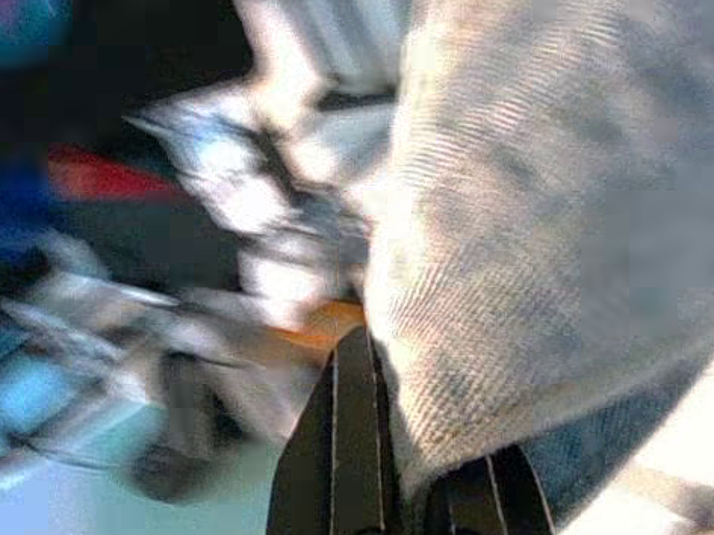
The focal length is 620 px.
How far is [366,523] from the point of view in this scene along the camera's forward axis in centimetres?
6.8

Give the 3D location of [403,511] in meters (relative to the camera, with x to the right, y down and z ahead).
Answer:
(0.005, 0.029, 0.073)

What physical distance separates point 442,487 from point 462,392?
0.036 feet

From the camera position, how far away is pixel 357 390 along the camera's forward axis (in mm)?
78

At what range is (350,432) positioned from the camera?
0.075 meters

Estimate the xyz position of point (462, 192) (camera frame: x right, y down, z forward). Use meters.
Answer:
(0.015, -0.011, 0.088)

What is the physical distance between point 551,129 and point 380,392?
45 mm

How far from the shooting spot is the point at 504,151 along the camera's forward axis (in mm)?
89

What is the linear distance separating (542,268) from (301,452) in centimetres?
3.7

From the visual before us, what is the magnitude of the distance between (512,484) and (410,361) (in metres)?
0.018

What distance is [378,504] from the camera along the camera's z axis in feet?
0.227

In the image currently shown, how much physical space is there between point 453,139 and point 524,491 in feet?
0.170

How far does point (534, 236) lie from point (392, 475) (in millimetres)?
35

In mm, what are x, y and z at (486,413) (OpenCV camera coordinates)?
(15, 17, 73)

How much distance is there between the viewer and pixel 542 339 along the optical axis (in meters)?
0.075

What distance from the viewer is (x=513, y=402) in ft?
0.240

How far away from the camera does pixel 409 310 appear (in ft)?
0.268

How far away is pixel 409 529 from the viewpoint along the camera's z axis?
74 mm
